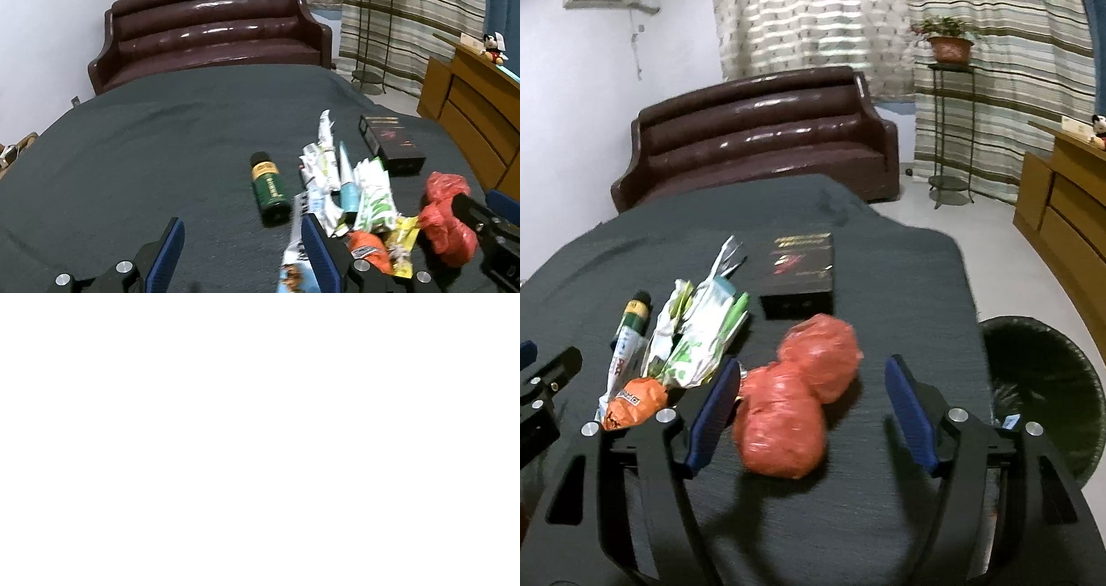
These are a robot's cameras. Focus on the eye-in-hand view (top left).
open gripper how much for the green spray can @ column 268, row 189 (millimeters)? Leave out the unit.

26

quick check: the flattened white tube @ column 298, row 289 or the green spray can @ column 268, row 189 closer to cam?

flattened white tube

